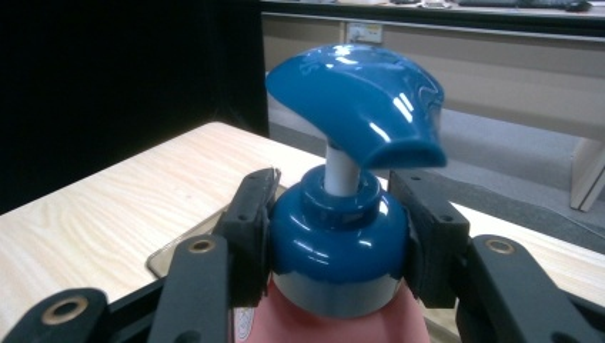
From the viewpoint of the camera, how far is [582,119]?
3.906 ft

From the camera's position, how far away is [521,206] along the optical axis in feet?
4.548

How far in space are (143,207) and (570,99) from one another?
149.6 centimetres

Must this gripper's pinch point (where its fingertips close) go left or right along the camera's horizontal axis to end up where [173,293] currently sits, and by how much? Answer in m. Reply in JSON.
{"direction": "left", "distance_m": 0.031}

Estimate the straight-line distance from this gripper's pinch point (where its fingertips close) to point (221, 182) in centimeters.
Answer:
40.0

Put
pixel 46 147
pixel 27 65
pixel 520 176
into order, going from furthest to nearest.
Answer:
pixel 520 176 > pixel 46 147 > pixel 27 65

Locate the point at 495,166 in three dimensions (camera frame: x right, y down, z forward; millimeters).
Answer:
(1029, -25, 1637)

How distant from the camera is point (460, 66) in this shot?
1.331 m

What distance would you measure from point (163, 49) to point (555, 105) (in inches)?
60.29

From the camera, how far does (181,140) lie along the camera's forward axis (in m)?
0.611

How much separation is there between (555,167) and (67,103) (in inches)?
84.53

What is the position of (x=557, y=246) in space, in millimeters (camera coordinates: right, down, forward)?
(301, 89, 363)

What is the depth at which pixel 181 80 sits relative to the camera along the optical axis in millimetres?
1263

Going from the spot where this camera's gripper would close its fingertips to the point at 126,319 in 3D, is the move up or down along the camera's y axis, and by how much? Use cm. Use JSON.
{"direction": "down", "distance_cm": 2.2}

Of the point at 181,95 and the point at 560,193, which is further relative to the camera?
the point at 560,193

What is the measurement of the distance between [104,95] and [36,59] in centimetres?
19.9

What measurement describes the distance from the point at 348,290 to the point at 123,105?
1.225 m

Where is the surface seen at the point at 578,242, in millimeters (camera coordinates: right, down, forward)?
(1087, 278, 1210)

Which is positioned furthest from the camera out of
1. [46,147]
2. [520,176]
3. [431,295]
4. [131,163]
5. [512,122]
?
[520,176]

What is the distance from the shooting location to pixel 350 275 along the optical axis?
6.4cm

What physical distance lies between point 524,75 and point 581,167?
568 mm

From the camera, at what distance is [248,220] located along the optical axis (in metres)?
0.069

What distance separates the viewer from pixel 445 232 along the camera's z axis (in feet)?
0.225

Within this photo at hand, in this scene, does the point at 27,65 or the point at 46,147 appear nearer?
the point at 27,65

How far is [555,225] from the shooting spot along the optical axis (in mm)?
1288

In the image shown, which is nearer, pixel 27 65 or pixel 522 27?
pixel 27 65

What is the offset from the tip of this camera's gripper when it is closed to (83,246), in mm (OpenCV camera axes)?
(-283, 88, 274)
